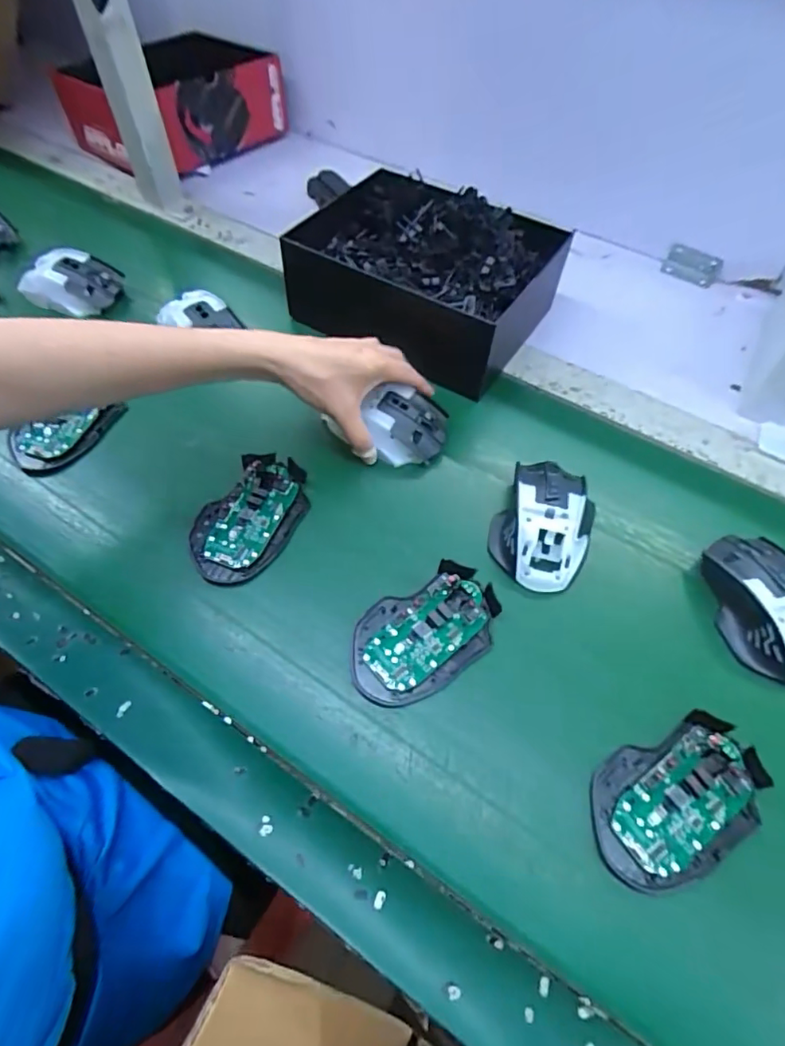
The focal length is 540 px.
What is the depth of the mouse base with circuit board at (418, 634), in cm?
38.6
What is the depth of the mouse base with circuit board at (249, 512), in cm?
44.0
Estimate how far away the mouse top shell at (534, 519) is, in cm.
43.1
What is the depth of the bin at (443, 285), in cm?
56.5
